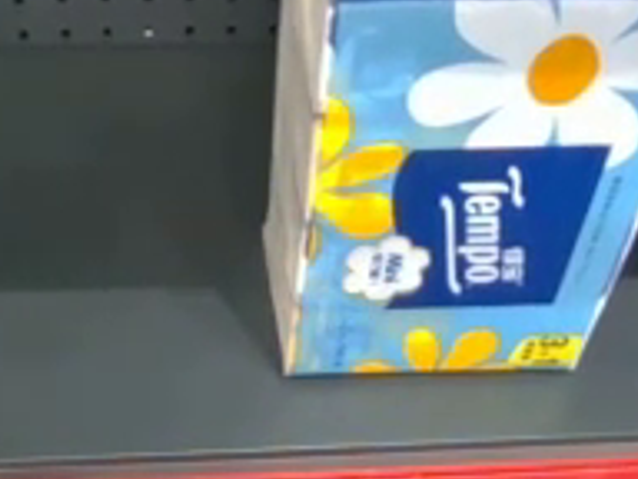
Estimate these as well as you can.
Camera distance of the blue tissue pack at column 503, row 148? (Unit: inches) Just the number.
16.1

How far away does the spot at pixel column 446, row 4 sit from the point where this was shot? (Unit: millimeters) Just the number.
362

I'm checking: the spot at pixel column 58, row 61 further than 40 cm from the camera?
yes

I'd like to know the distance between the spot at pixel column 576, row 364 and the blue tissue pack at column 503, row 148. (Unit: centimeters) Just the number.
15.6

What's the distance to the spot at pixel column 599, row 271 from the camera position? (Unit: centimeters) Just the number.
46.7

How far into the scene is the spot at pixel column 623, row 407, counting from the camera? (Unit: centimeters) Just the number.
51.0

